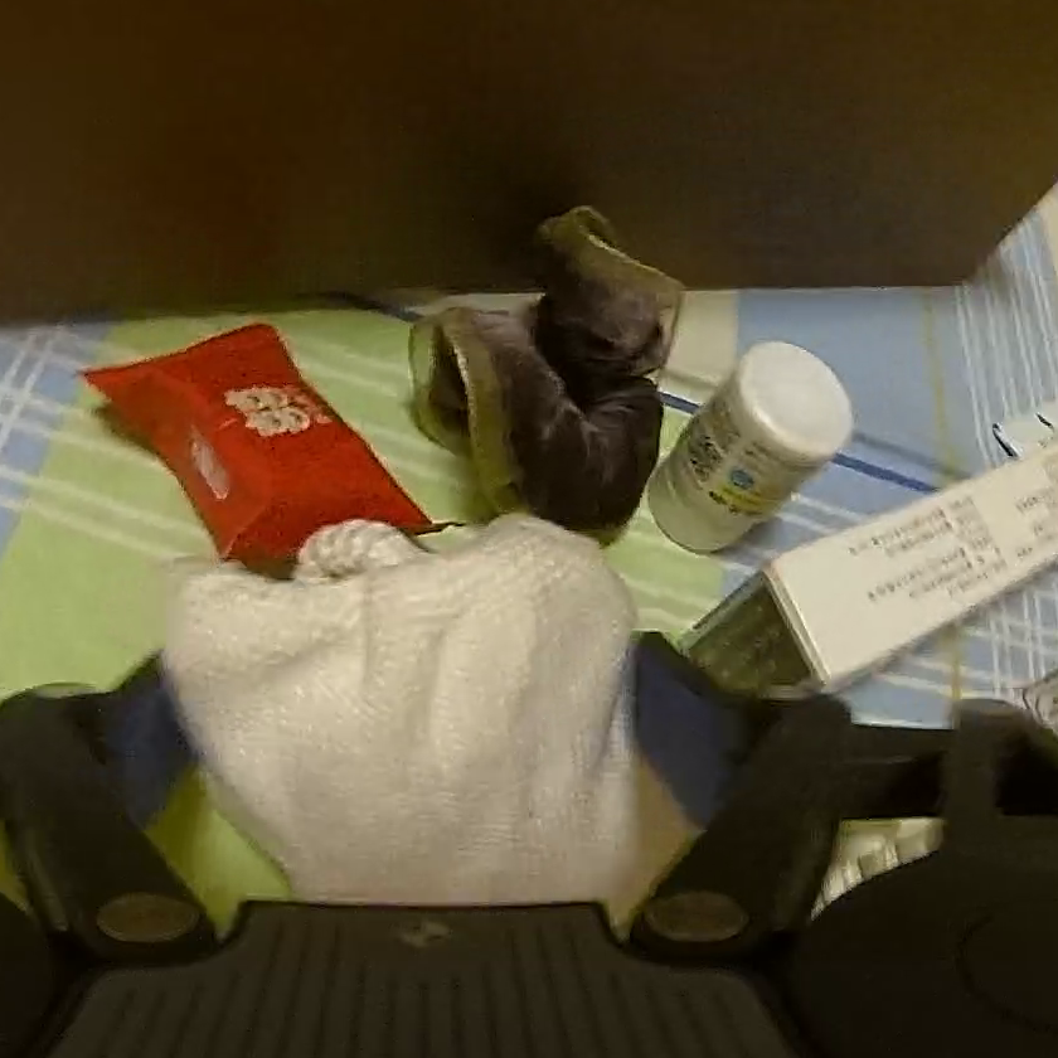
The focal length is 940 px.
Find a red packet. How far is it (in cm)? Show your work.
Position in the image: (270, 465)
Edges: (191, 502), (320, 397)
Apparent size = √((320 − 191)² + (502 − 397)²) = 166 px
Real size ≈ 2.9 cm
Depth = focal length × real size ÷ apparent size = 940 × 2.9 ÷ 166 = 16.4 cm
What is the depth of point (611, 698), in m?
0.124
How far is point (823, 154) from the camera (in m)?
0.189
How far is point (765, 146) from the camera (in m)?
0.184
